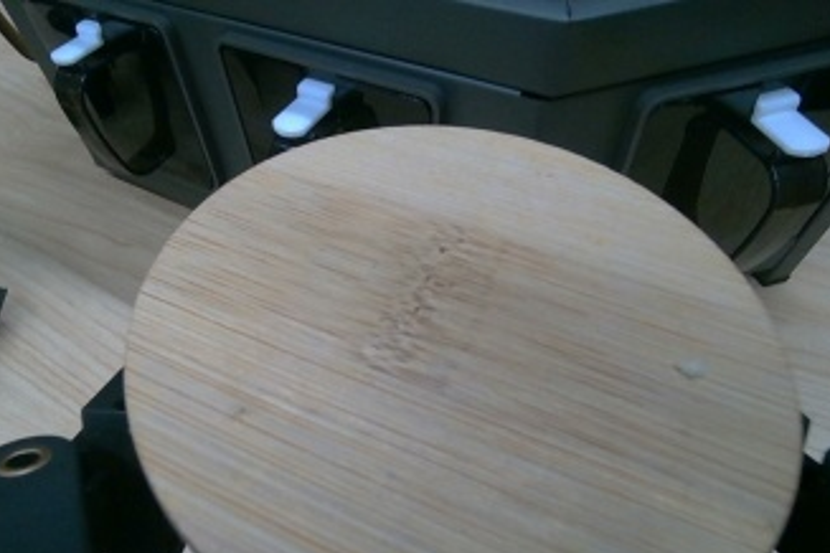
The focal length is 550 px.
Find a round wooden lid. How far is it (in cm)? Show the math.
Pixel: (460, 389)
Endpoints: (128, 367), (785, 367)
Span in the image = 785 - 128 = 657 px
True span ~ 8.5 cm
Distance = focal length * true span / span in the image = 550 * 8.5 / 657 = 7.1 cm
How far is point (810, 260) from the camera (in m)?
0.25
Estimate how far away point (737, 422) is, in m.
0.07
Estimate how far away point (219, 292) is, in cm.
7.9
